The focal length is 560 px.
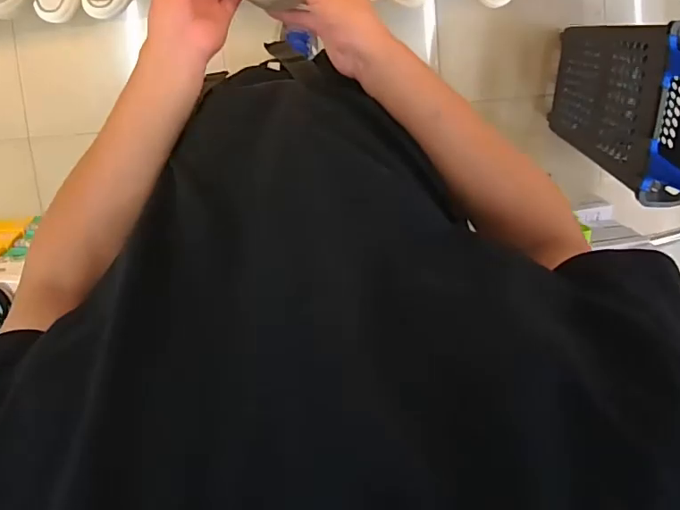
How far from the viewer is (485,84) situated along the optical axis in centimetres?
151.3

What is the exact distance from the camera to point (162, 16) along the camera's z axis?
450 mm

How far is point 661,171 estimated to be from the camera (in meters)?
1.01

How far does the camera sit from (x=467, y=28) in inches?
55.88

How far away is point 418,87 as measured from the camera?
0.46 m

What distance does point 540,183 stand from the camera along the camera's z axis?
438 mm

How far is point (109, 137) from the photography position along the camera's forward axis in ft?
1.42

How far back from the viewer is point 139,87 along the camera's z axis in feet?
1.44

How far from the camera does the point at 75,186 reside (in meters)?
0.42
